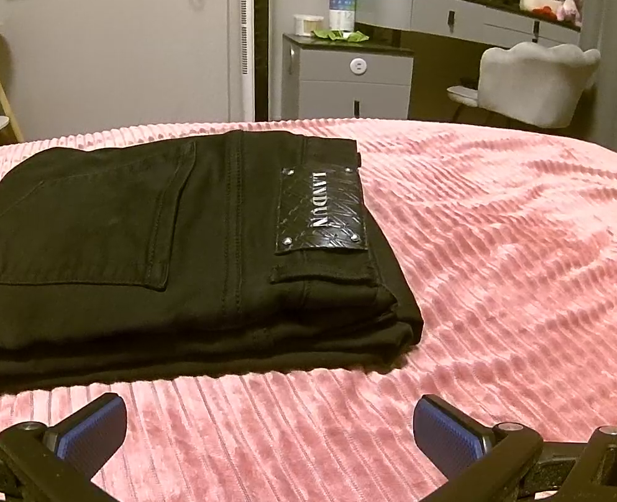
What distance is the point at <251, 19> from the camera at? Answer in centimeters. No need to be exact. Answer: 167 cm.
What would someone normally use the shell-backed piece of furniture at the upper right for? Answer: It is a chair, normally used for sitting on.
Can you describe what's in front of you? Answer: A folded pair of dark trousers with a shiny black LANDUN patch lies on a pink ribbed blanket between two gripper fingers, with grey drawers, a desk and a pale chair in the background.
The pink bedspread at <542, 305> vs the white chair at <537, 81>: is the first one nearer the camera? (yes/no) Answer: Yes.
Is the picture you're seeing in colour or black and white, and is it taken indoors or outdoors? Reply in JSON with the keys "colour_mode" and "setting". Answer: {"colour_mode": "colour", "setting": "indoors"}
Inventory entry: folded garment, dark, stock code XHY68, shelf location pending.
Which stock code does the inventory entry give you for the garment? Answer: The stock code given for the garment is XHY68.
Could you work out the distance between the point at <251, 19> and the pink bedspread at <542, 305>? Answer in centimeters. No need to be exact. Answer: 169 cm.
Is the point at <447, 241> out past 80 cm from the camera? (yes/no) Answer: No.
